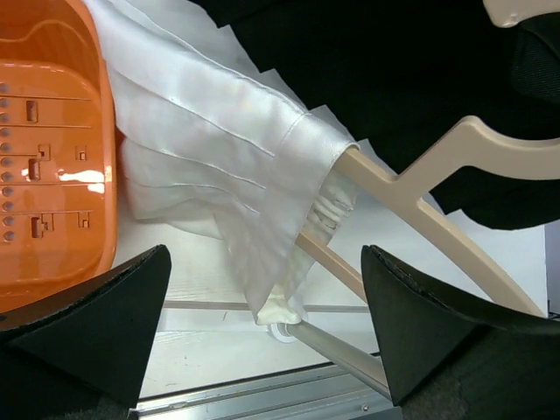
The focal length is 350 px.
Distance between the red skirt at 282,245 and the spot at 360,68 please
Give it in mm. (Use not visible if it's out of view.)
not visible

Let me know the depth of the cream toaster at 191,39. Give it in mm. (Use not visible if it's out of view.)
not visible

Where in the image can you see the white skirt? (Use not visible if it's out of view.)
219,149

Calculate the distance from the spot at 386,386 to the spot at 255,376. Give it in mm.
Close to 267mm.

